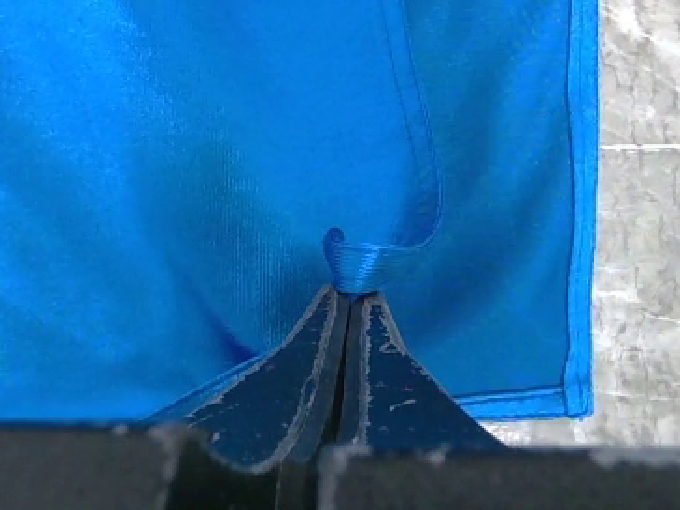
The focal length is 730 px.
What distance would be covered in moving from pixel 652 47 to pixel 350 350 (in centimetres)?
13.8

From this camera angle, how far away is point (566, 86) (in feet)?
0.63

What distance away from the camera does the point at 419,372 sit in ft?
0.33

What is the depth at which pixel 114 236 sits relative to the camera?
0.19m

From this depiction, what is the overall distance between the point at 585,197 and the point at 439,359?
0.06 meters

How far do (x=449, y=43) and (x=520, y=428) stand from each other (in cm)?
10.9

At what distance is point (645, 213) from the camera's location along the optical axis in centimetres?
20.1

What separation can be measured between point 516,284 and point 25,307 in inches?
5.08

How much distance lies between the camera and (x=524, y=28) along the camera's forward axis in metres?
0.19

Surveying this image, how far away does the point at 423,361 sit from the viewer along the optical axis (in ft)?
0.66

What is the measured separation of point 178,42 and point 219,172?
0.03 metres

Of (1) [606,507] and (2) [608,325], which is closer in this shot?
(1) [606,507]

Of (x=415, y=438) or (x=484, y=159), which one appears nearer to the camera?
(x=415, y=438)

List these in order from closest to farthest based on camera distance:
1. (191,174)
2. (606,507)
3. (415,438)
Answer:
1. (606,507)
2. (415,438)
3. (191,174)

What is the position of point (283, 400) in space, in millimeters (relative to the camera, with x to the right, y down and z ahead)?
(-7, 18, 90)

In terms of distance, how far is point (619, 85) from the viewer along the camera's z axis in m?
0.19

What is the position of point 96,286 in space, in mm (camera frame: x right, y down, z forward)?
(-62, 8, 192)

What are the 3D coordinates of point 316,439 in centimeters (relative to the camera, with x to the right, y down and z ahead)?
(-0.2, 1.9, 7.8)

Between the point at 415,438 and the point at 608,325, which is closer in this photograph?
the point at 415,438

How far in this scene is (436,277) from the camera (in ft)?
0.65

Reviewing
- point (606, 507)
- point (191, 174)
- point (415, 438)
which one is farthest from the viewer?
point (191, 174)

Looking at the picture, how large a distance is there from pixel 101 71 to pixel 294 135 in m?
0.05

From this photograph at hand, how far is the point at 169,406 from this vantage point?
0.645 ft
